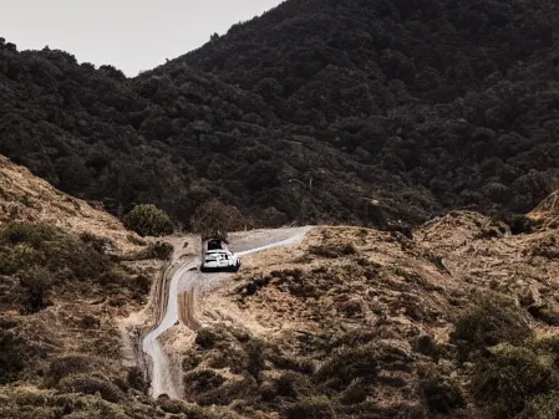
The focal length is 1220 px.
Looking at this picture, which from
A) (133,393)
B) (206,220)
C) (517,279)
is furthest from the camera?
(206,220)

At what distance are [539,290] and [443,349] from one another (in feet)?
34.3

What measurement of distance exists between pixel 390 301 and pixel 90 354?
13155 millimetres

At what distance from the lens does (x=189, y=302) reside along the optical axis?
49.6 m

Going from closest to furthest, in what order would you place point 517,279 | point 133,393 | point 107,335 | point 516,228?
point 133,393
point 107,335
point 517,279
point 516,228

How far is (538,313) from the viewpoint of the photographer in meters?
48.5

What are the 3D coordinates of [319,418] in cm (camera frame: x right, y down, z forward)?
(118, 623, 3626)

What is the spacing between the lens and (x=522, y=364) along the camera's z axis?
117 ft

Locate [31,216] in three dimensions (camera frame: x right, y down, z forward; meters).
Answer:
(-11.51, 0.38, 58.36)

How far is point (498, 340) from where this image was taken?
42737 mm

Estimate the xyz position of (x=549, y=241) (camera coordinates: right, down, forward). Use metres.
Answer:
(13.02, 1.55, 58.27)

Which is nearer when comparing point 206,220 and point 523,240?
point 523,240

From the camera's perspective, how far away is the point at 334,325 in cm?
4633

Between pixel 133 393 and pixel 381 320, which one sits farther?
pixel 381 320

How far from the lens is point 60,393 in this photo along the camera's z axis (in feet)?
107

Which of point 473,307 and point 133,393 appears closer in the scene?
point 133,393

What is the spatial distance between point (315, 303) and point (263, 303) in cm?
212

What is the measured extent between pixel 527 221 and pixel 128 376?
29641 millimetres

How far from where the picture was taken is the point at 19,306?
4598cm

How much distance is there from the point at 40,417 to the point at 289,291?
23601 mm

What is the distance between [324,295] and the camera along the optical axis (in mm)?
50095

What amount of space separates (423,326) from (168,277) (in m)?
13.2

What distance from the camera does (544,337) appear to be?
4245 centimetres
